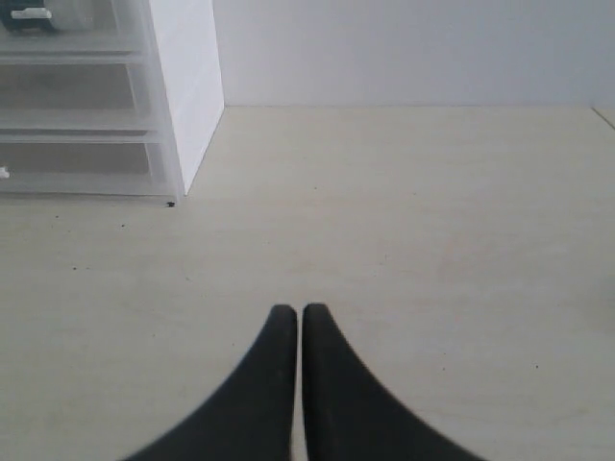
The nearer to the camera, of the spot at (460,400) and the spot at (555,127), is the spot at (460,400).
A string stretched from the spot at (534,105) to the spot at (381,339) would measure 47 centimetres.
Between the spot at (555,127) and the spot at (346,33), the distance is 29 centimetres.
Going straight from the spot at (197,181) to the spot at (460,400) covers 34 centimetres.
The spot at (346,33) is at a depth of 61 centimetres.
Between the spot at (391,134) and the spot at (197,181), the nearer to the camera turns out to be the spot at (197,181).
